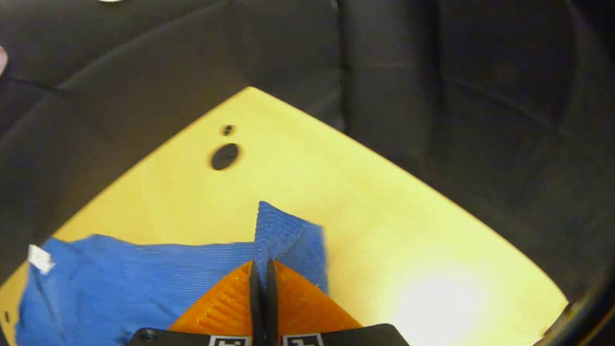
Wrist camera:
How far is the surface at [139, 114] from the surface at [394, 305], in mm?
It's about 470 mm.
How far is the surface at [54, 74] from the surface at [253, 116], in mm?
It's about 347 mm.
How far is the surface at [291, 320] from the surface at [89, 168], in mm?
It's about 458 mm.
how far away is the surface at [89, 168] from the camera in this shot
Answer in mm.
Roughly 321 mm.
The surface at [291, 320] or the surface at [54, 74]: which one is farther away from the camera?
I'd go with the surface at [54, 74].
Is the surface at [139, 114] less than 800 mm out from the lens?
Yes.
